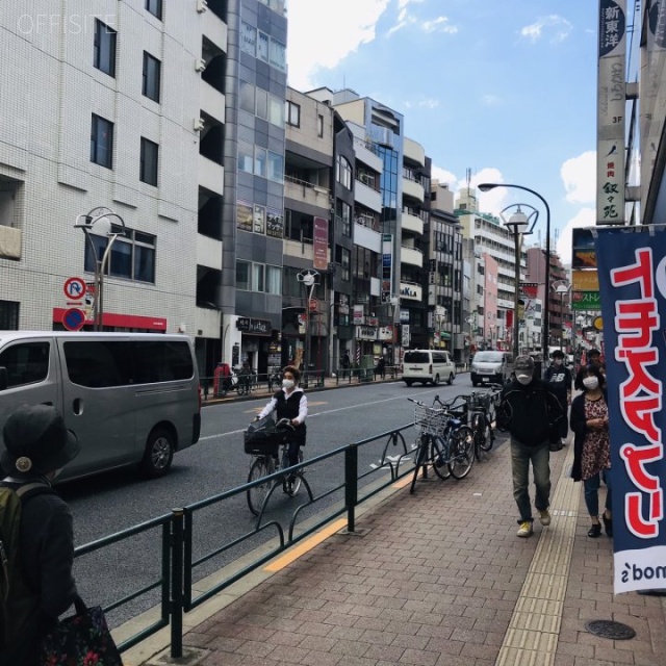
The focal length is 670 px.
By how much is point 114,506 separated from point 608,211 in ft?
43.3

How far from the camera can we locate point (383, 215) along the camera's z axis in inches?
2484

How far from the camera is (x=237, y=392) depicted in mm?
26844

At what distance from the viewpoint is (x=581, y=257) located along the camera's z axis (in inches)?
626

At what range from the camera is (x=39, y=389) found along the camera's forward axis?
798cm

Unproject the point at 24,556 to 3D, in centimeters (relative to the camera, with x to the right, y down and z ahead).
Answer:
(-106, 77, 231)

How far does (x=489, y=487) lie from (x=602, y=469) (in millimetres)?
2864

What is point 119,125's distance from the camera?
25.4 metres

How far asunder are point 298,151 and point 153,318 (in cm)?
1965

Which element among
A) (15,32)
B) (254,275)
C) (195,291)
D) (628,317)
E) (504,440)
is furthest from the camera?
(254,275)

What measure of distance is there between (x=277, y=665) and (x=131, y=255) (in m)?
24.1

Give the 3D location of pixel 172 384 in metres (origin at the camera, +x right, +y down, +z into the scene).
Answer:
(-2.49, 0.80, 10.38)

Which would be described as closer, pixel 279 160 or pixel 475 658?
pixel 475 658

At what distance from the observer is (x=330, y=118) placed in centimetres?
4591

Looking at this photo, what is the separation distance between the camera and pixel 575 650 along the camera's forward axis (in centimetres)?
415

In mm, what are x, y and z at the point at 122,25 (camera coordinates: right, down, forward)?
(-8000, -11673, 25453)

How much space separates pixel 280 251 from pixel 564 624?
3549 cm

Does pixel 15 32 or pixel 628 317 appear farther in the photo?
pixel 15 32

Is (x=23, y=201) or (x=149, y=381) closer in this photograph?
(x=149, y=381)

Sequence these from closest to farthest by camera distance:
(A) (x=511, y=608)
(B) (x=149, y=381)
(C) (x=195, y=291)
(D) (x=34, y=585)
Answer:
(D) (x=34, y=585) → (A) (x=511, y=608) → (B) (x=149, y=381) → (C) (x=195, y=291)

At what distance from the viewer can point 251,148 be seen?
36.4 m

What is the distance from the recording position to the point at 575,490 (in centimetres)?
917

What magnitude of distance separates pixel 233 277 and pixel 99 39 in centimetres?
1336
